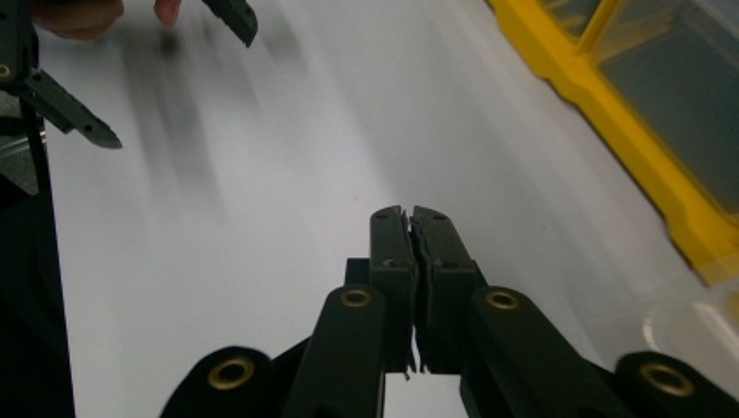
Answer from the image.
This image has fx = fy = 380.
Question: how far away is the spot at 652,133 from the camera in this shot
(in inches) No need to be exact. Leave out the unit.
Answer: 7

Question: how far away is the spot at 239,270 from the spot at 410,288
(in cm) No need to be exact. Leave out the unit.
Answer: 16

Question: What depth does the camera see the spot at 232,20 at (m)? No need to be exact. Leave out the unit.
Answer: 0.21

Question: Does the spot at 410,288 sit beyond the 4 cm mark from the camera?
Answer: yes

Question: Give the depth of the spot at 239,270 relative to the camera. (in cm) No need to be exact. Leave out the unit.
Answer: 21

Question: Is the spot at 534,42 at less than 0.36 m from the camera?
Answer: yes

